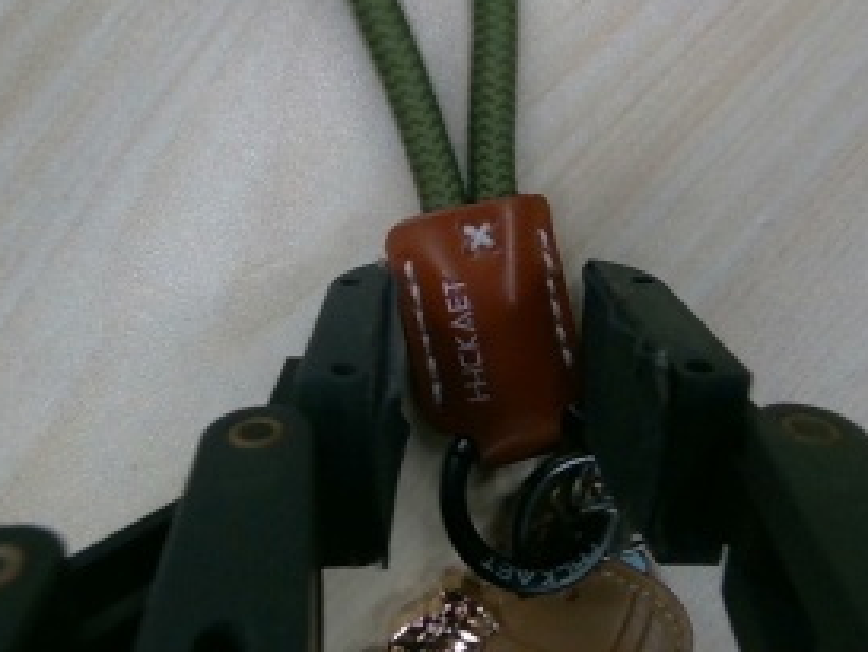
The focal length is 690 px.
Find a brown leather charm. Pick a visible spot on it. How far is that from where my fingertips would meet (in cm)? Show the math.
Where the fingertips would meet: pixel (494, 316), depth ≈ 11.4 cm
Brown leather charm: pixel (475, 262), depth ≈ 8.7 cm
Ahead = object depth − fingertip depth = 8.7 − 11.4 = -2.7 cm
Right of the fingertips ≈ -0.5 cm
Down from the fingertips ≈ -0.9 cm
Distance = √(ahead² + right² + down²) = √((-2.7)² + (-0.5)² + (-0.9)²) = 2.9 cm
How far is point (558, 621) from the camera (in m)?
0.093
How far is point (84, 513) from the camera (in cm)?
11.5
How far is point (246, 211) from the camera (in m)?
0.111
